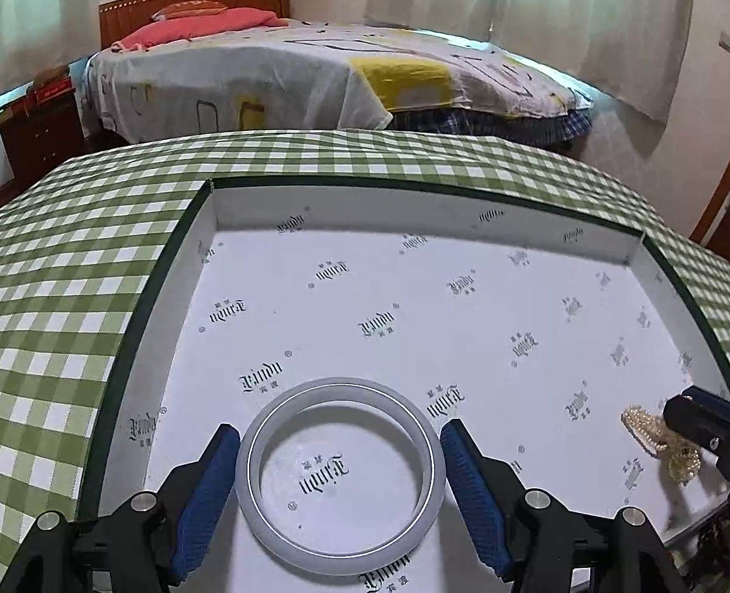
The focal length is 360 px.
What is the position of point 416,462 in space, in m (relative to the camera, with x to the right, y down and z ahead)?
(0.020, 0.062, 0.123)

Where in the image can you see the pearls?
(646, 423)

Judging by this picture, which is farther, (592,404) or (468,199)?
(468,199)

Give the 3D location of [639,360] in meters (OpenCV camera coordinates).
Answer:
(0.176, 0.034, 0.177)

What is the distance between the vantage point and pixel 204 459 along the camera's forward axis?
0.279 feet

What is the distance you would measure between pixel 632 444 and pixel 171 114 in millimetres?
1063

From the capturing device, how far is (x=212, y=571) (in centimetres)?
8.5

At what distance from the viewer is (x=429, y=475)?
0.11 metres

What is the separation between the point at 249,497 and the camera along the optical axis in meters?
0.10

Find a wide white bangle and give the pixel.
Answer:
(341, 561)

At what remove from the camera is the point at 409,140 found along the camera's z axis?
397mm

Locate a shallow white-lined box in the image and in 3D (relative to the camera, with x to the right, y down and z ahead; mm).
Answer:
(395, 198), at (19, -59, 212)

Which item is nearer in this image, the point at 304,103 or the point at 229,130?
the point at 304,103

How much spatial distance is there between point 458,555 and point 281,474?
71mm

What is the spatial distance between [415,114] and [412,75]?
66 millimetres

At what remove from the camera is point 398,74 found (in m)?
0.45

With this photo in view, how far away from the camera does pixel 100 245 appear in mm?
198

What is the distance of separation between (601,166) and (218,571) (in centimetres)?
186.8

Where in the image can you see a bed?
[307, 75]

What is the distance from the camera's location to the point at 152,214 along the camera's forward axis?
0.23 metres

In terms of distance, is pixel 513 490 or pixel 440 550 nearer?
pixel 513 490
